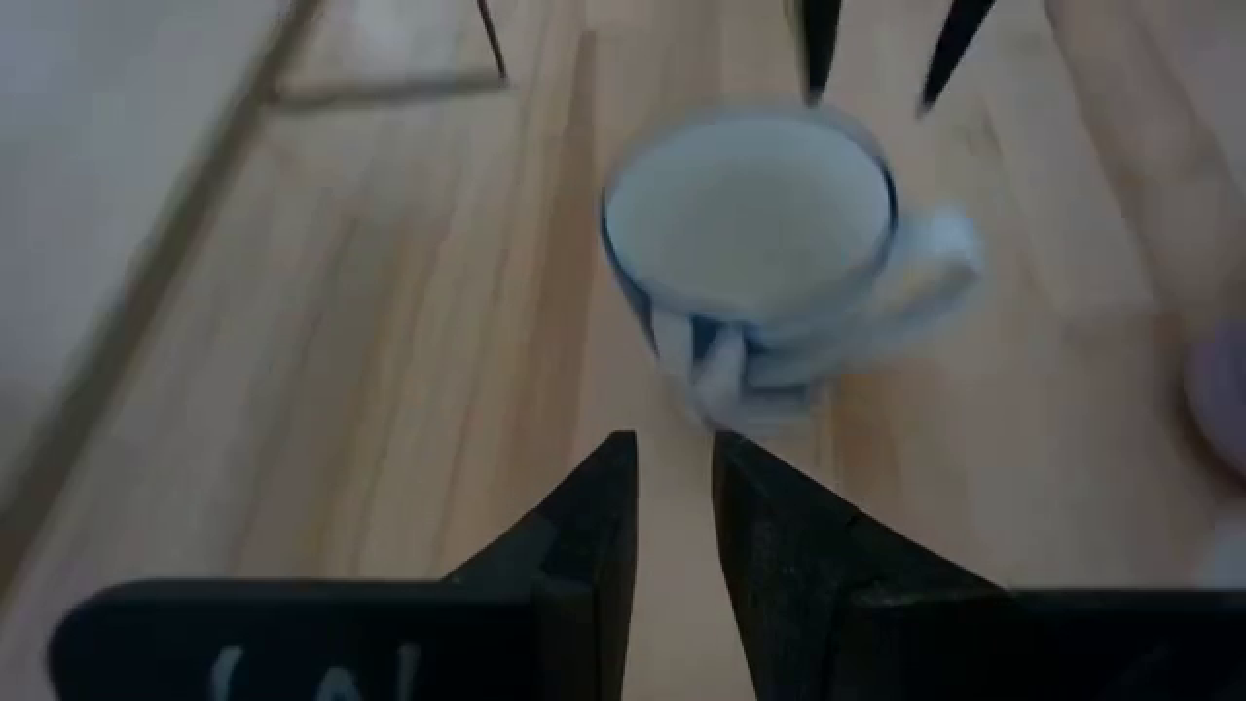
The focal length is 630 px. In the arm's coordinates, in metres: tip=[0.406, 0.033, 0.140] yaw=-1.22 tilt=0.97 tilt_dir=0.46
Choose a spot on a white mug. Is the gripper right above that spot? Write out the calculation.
White mug: pixel (789, 289)
Going straight down, the gripper lands at: (725, 635)
Gap right in the image: about 0.028 m
Gap up in the image: about 0.065 m
Image right, in the arm's axes = (cos(yaw), sin(yaw)) = (cos(-1.22), sin(-1.22)) = (0.344, -0.939)
Image up, in the arm's axes = (-sin(yaw), cos(yaw)) = (0.939, 0.344)
Move = gap right * image right + gap up * image up = 0.028 * (0.344, -0.939) + 0.065 * (0.939, 0.344) = (0.071, -0.004) m
New position = tip + move = (0.406, 0.033) + (0.071, -0.004) = (0.477, 0.029) m
Length of the move = sqrt(0.071^2 + (-0.004)^2) = 0.071 m
Lined up (within 0.02 m)? 0.071 >= 0.02, so no
